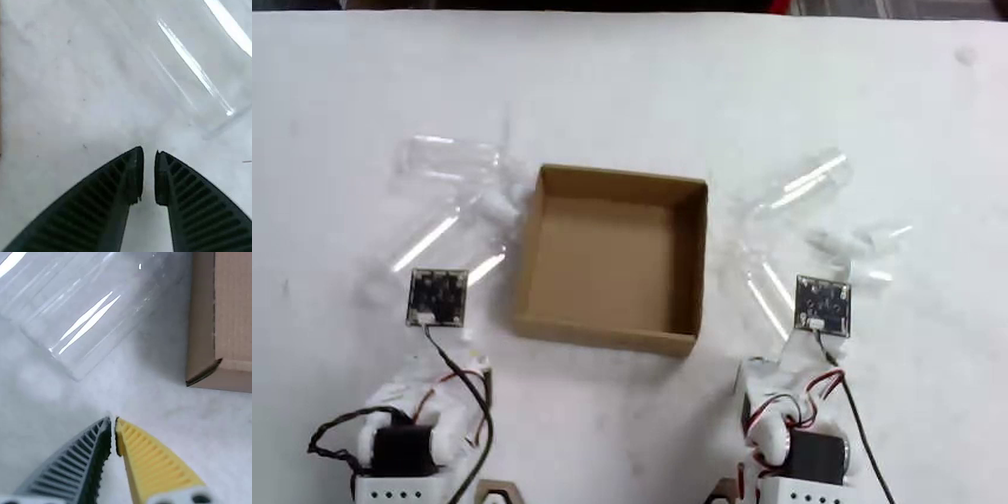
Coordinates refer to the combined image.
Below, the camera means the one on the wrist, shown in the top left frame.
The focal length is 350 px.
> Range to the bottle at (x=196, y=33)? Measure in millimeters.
154
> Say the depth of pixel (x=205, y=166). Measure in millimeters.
158
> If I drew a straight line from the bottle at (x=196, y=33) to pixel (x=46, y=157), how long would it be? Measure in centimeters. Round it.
9
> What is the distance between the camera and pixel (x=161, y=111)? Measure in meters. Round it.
0.16
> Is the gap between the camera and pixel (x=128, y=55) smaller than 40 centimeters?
Yep.
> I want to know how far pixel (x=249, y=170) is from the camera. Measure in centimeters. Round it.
16
